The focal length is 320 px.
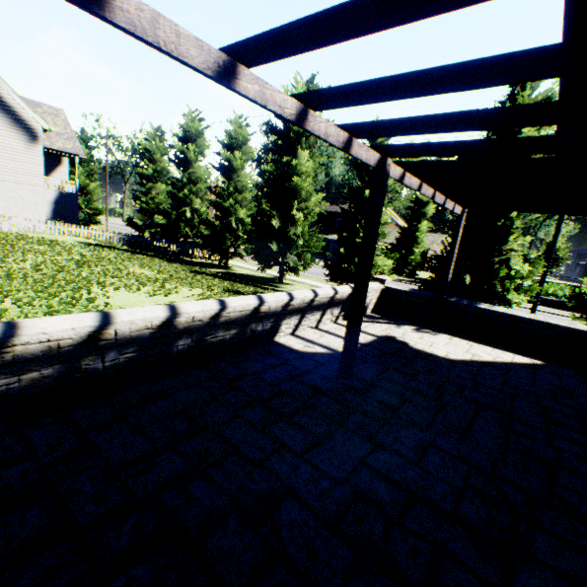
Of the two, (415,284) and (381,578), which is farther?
(415,284)

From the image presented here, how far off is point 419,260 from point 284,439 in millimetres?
34918

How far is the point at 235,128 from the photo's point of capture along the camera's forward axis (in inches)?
820

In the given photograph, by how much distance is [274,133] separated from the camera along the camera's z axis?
18.2 m

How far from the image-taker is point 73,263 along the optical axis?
11.0m

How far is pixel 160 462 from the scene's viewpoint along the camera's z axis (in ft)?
8.51

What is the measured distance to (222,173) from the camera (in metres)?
22.0

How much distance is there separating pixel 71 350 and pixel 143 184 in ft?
98.0

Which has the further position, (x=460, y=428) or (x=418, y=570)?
(x=460, y=428)

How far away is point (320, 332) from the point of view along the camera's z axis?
21.5ft

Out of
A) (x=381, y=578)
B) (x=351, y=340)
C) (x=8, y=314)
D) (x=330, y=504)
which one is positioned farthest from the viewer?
(x=8, y=314)

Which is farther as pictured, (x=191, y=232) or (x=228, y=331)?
(x=191, y=232)

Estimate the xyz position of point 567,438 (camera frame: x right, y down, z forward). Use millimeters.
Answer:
(3310, 1755, 3759)

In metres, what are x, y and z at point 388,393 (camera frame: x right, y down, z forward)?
(1.31, 1.38, 4.31)

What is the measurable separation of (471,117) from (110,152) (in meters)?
83.2

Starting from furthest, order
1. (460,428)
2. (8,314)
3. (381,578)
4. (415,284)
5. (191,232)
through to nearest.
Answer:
1. (415,284)
2. (191,232)
3. (8,314)
4. (460,428)
5. (381,578)

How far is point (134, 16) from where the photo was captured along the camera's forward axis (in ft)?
5.33

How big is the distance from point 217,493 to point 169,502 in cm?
34

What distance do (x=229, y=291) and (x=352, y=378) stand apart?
26.0ft

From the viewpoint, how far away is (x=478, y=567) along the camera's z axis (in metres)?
2.05

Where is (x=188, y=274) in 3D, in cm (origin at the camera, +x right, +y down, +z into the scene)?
(-456, -80, 1381)

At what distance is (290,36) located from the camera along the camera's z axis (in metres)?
1.90

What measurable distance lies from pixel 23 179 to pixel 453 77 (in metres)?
24.0
